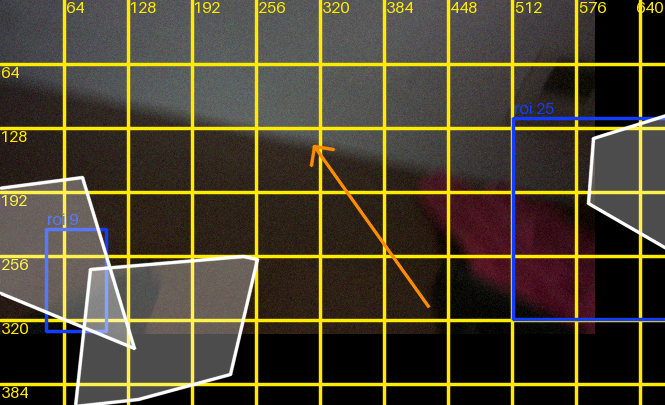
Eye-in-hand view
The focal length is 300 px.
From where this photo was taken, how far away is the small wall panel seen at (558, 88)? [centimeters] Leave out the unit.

51.7

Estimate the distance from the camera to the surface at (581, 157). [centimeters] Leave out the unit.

57.1

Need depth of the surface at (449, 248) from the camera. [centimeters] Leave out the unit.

40.6

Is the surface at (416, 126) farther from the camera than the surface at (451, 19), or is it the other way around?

surface at (416, 126)

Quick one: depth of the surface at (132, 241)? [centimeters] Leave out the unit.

32.1

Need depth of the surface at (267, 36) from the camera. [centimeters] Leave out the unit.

54.6

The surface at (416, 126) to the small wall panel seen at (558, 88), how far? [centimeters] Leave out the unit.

23.8

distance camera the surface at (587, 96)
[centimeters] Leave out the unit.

51.7

